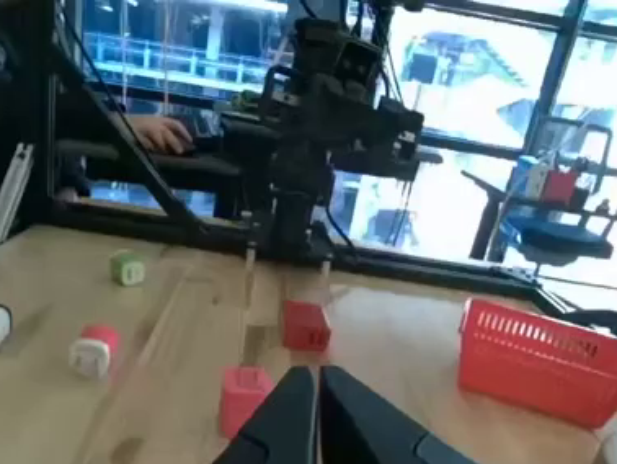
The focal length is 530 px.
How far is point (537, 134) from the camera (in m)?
3.207
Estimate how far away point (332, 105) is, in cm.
52.5
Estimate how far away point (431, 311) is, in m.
0.671
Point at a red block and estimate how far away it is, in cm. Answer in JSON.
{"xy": [306, 324], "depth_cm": 51.4}
